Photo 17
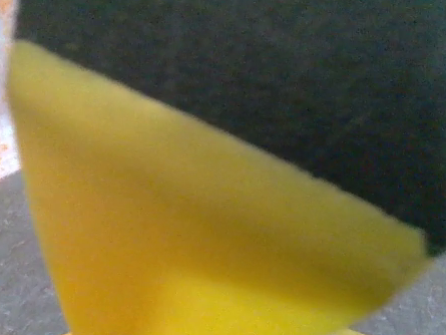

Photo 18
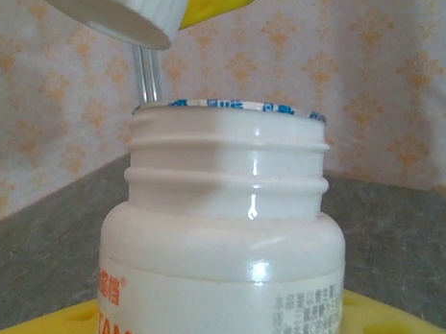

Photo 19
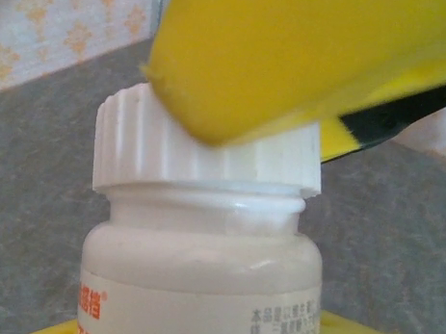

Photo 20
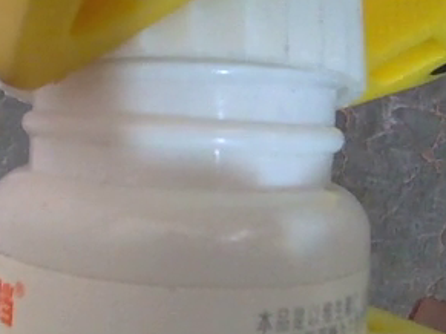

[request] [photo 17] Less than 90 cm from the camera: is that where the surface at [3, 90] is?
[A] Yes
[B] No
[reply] [A] Yes
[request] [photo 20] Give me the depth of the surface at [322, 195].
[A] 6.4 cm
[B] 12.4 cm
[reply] [A] 6.4 cm
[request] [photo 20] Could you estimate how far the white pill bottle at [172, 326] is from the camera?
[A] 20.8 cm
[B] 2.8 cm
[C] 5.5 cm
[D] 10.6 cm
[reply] [C] 5.5 cm
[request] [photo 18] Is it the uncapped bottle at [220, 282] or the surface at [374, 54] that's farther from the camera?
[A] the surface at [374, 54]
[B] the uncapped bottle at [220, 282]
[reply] [A] the surface at [374, 54]
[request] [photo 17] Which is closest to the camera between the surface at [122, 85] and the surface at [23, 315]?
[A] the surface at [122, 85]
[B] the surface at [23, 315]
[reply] [A] the surface at [122, 85]
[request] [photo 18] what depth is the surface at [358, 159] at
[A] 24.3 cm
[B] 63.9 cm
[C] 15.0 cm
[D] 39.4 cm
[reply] [B] 63.9 cm
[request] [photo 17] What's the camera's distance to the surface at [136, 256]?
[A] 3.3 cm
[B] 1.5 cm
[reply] [A] 3.3 cm
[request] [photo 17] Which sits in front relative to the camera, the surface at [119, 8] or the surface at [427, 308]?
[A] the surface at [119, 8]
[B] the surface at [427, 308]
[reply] [A] the surface at [119, 8]
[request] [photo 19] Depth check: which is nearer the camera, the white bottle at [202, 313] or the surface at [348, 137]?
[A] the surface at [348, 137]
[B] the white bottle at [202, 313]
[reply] [B] the white bottle at [202, 313]
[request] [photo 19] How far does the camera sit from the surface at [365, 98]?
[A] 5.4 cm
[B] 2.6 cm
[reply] [A] 5.4 cm
